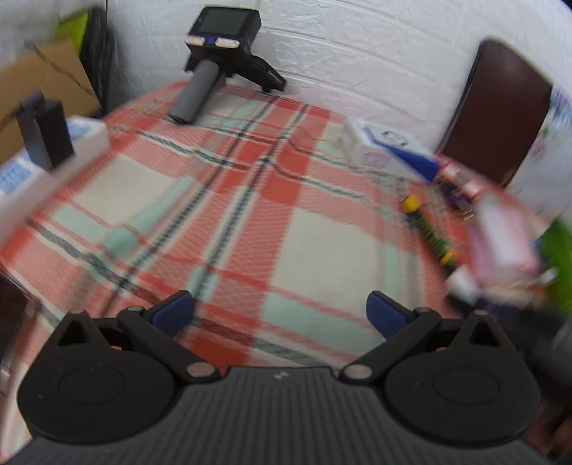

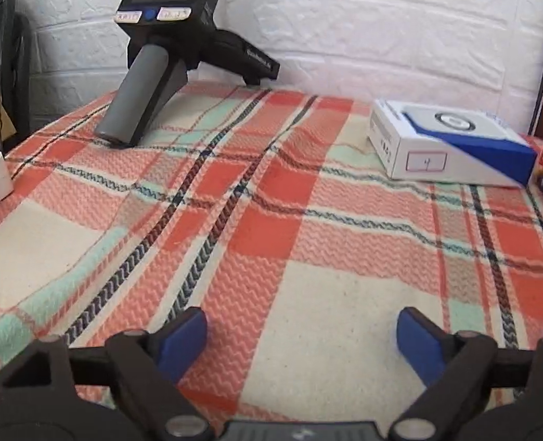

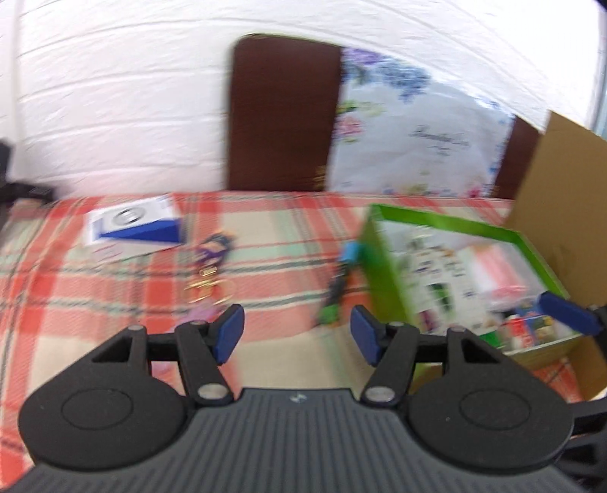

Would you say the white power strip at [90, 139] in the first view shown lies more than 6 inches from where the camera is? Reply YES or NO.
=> YES
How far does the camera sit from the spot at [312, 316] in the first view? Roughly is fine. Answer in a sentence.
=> The photo places the spot at [312, 316] in the first view at a depth of 6 inches.
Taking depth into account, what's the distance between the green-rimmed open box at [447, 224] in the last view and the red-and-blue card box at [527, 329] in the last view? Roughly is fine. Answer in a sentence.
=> A string stretched from the green-rimmed open box at [447, 224] in the last view to the red-and-blue card box at [527, 329] in the last view would measure 7 inches.
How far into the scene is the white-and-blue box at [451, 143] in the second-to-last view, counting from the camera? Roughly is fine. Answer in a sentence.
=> Measured from the camera, the white-and-blue box at [451, 143] in the second-to-last view is 9 inches away.
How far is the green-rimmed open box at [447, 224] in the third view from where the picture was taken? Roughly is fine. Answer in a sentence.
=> Along the camera's viewing axis, the green-rimmed open box at [447, 224] in the third view is 13 inches out.
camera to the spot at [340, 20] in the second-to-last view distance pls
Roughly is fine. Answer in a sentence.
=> The distance between the camera and the spot at [340, 20] in the second-to-last view comes out to 14 inches.
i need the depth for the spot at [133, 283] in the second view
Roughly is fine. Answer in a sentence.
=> Seen from the camera, the spot at [133, 283] in the second view lies at a depth of 7 inches.
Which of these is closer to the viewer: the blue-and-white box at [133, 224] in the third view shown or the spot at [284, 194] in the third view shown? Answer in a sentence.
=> Looking at the blue-and-white box at [133, 224] in the third view shown and the spot at [284, 194] in the third view shown, the camera sits closer to the blue-and-white box at [133, 224] in the third view shown.
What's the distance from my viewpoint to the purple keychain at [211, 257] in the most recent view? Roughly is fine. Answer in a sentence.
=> The camera is separated from the purple keychain at [211, 257] in the most recent view by 12 inches.
